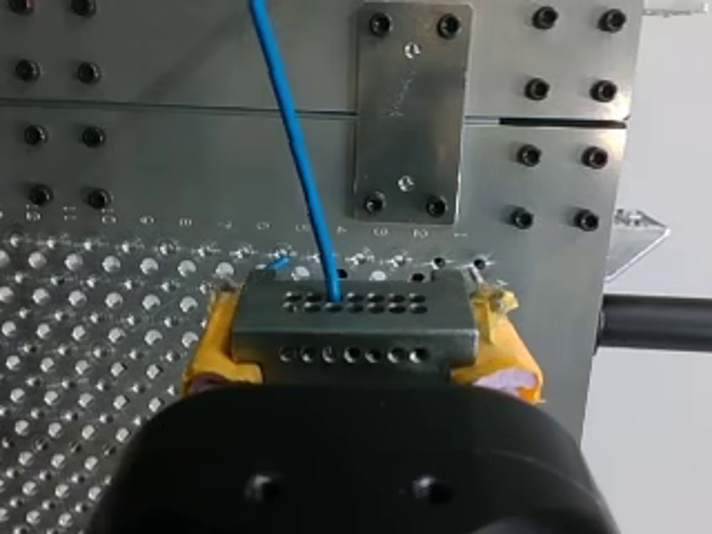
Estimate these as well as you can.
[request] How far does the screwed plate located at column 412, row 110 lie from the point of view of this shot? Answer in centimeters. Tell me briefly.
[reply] Looks like 33.6 centimetres.
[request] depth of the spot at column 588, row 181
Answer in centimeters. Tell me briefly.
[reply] Its depth is about 33.9 centimetres.
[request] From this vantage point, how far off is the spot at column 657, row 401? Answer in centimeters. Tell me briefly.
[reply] Looks like 42.4 centimetres.
